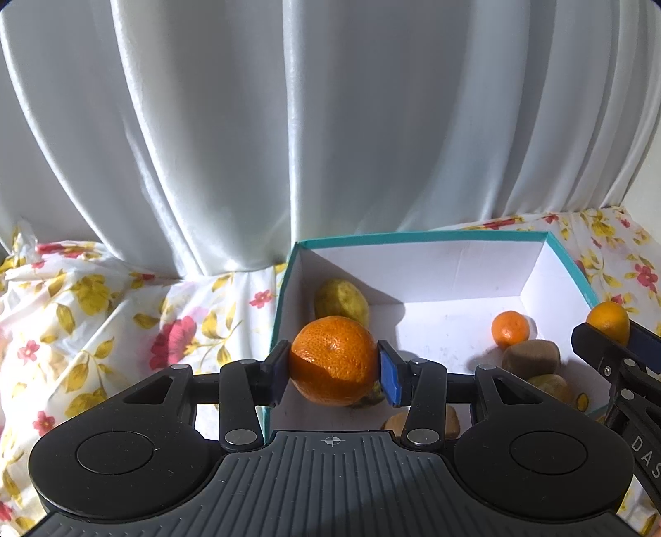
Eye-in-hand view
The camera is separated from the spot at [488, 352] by 0.304 m.
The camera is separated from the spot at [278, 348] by 0.129 m.
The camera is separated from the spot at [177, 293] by 0.413 m.
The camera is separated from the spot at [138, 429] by 0.055 m.
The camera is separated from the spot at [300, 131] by 0.287 m.
